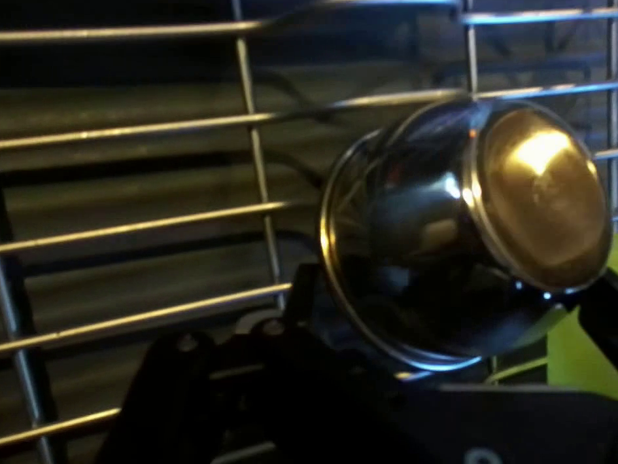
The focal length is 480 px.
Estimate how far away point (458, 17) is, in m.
0.186
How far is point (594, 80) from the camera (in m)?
0.236
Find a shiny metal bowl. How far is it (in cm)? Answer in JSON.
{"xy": [465, 220], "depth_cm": 11.7}
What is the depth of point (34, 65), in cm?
15.7
